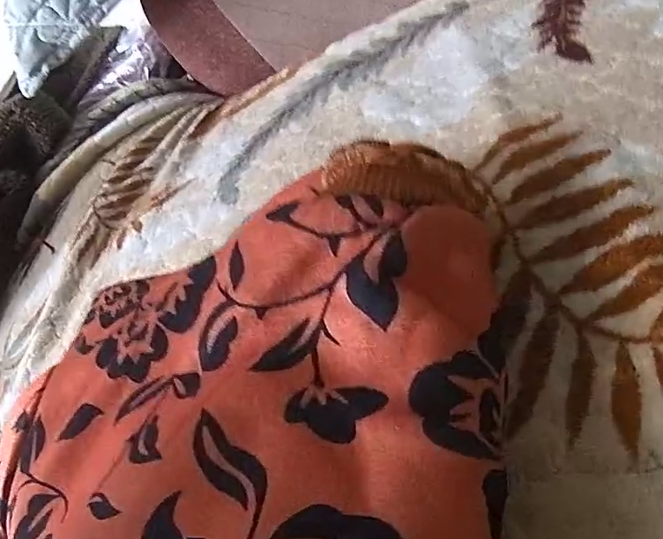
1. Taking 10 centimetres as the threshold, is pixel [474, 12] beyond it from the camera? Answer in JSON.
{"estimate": true}
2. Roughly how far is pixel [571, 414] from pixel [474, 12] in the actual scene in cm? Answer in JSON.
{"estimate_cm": 28.8}
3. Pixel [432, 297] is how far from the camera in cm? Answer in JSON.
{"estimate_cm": 15.6}
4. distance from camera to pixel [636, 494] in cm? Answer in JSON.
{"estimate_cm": 12.3}
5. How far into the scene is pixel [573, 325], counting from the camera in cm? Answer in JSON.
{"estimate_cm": 16.9}
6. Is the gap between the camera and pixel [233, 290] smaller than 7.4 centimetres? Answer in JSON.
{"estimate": false}
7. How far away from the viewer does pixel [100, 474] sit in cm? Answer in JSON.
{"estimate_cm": 17.2}
